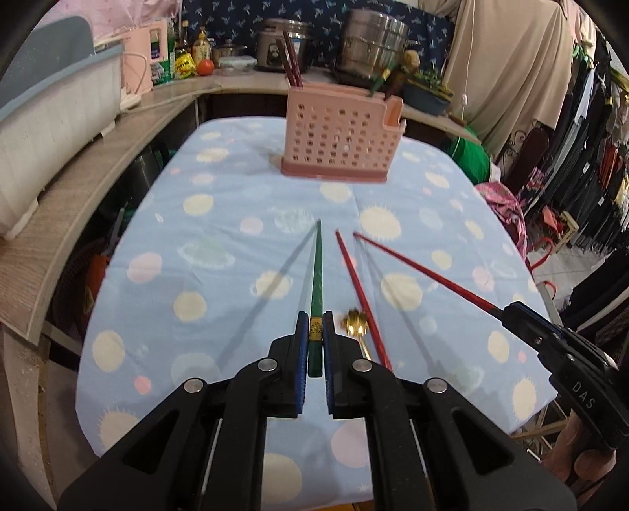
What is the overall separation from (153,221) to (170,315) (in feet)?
0.48

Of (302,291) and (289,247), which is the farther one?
(289,247)

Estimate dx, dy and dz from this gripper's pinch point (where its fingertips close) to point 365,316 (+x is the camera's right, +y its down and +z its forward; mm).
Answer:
(51, 27, 103)

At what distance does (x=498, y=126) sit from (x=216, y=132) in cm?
154.6

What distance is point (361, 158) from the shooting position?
36.1cm

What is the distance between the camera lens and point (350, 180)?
1.270 feet

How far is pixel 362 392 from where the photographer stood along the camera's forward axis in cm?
6.5

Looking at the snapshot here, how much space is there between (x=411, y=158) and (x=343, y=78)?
0.58 m

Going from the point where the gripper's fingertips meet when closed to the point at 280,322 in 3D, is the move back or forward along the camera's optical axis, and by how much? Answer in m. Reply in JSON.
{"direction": "forward", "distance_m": 0.094}

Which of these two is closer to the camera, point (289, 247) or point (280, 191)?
point (289, 247)

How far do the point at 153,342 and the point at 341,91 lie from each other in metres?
0.42

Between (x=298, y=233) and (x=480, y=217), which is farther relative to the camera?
(x=480, y=217)

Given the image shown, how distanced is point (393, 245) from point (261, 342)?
8.17 inches

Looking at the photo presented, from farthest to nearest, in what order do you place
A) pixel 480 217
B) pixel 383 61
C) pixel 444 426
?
1. pixel 383 61
2. pixel 480 217
3. pixel 444 426

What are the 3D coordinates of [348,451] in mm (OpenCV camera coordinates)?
(29, 169, 155)

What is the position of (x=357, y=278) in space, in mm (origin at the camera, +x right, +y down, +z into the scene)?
(47, 26, 266)

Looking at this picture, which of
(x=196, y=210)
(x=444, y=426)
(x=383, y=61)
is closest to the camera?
(x=444, y=426)

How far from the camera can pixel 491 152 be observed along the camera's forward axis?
1.13 meters

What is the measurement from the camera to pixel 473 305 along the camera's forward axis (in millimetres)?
268

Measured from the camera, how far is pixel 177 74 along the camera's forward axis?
2.152 ft

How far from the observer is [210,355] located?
192 millimetres

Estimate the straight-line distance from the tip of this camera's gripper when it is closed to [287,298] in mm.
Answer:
116

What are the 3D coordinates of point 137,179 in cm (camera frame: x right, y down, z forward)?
(-46.5, -19.8, 48.5)

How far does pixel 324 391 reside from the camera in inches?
7.43

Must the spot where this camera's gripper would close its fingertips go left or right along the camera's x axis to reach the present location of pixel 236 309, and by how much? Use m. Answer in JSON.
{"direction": "left", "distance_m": 0.078}

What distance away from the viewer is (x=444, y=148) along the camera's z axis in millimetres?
971

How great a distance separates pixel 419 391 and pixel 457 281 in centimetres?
27.9
